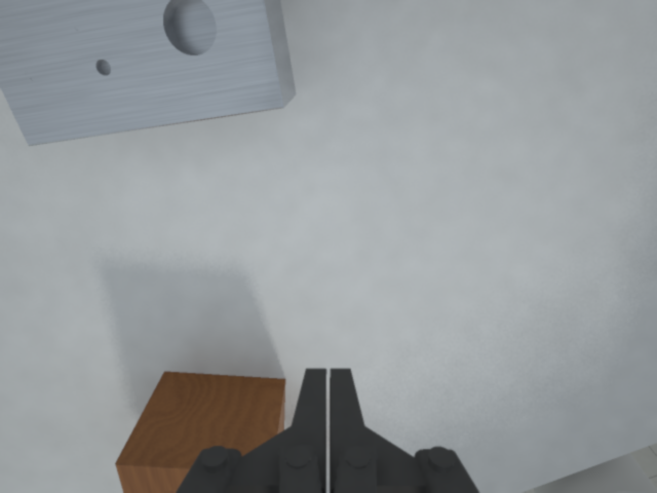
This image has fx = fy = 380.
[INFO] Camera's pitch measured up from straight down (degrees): 27 degrees
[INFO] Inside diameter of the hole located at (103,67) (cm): 0.5 cm
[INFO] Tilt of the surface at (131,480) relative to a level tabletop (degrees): 0 degrees
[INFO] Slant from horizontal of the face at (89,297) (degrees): 0 degrees
